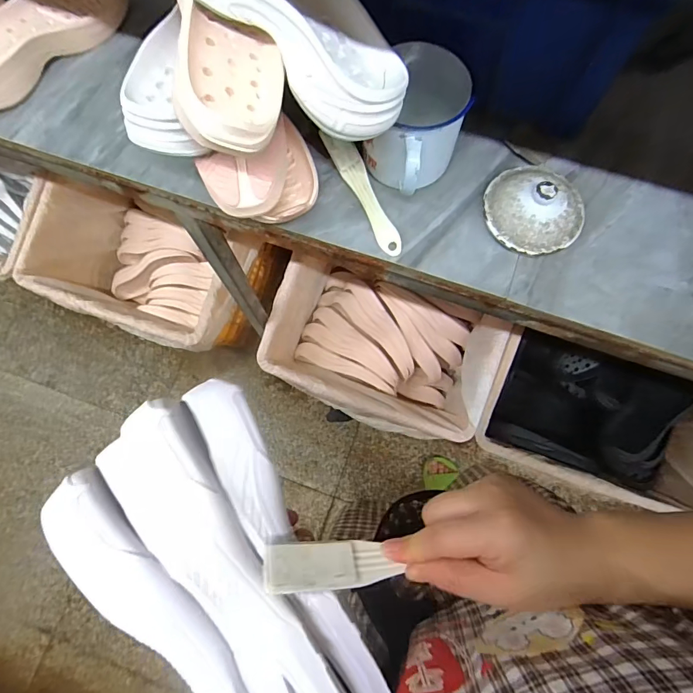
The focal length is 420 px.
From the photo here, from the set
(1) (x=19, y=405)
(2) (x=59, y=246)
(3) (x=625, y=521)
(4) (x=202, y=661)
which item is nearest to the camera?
(4) (x=202, y=661)

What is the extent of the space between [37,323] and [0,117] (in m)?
1.170

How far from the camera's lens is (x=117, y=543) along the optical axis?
0.790ft

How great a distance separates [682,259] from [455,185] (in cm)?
24.7

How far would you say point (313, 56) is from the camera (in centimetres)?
31.8

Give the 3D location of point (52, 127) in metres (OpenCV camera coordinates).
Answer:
(-0.348, -0.260, 0.501)

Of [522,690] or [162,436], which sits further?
[162,436]

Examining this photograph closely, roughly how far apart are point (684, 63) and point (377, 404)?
0.662 metres

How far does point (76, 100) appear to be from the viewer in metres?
0.512

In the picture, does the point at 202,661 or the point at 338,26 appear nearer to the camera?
the point at 202,661

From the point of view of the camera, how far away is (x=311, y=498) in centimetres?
127.4

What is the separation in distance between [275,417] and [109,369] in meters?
0.608

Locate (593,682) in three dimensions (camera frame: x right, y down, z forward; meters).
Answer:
(0.109, 0.148, 0.187)

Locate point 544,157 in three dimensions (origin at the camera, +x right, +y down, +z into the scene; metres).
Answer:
(0.224, -0.213, 0.478)

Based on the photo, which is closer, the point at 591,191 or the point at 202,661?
the point at 202,661

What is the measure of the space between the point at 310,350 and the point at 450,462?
54.9cm

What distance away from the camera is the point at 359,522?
2.279 feet

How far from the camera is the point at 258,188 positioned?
400 millimetres

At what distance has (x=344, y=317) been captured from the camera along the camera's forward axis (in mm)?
1062

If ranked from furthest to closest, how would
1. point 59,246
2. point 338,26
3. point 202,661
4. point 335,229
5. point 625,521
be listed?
point 59,246 > point 335,229 > point 338,26 > point 625,521 > point 202,661

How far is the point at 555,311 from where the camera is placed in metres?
0.429

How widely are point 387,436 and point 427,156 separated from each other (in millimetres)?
1007

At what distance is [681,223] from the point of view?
45.1cm
